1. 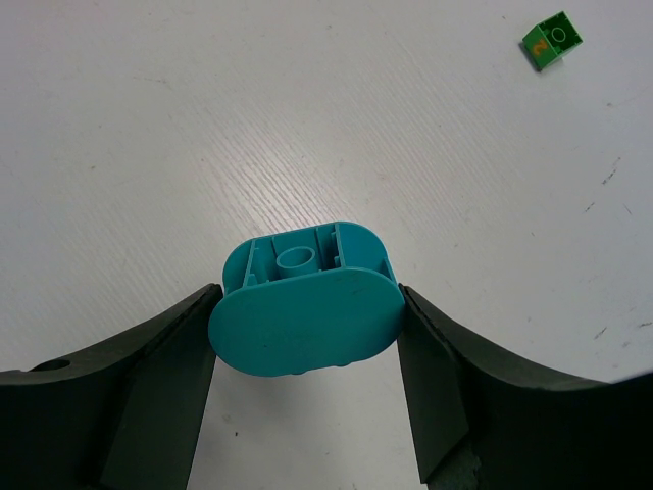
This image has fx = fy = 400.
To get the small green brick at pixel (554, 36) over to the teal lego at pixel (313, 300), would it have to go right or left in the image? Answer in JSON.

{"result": "left"}

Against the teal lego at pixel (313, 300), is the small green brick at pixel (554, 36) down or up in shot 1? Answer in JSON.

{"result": "up"}

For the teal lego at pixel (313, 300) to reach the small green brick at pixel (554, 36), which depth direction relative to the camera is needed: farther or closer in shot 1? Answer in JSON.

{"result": "farther"}

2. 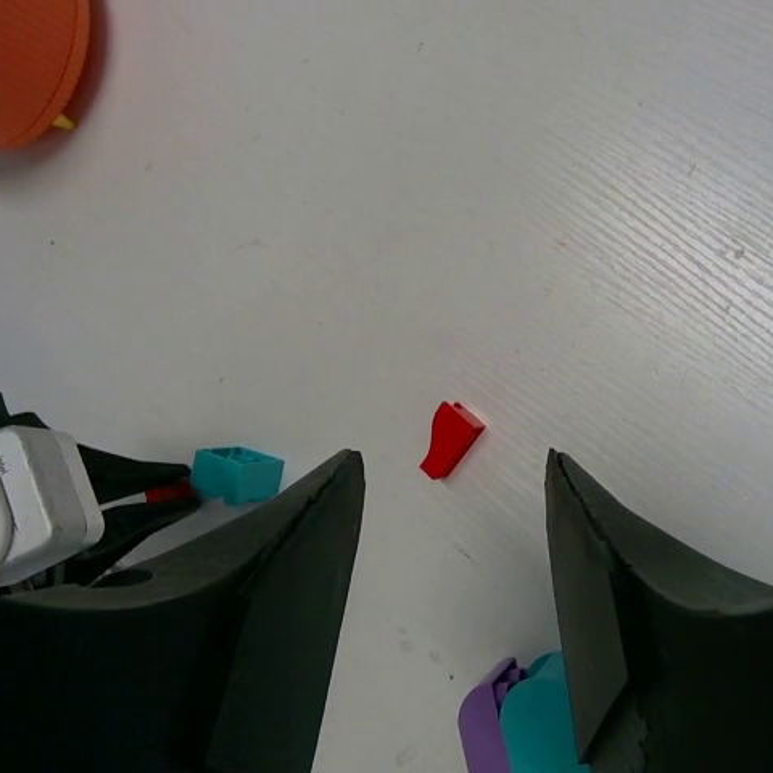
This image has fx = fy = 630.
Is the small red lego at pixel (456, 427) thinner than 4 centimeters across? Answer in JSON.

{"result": true}

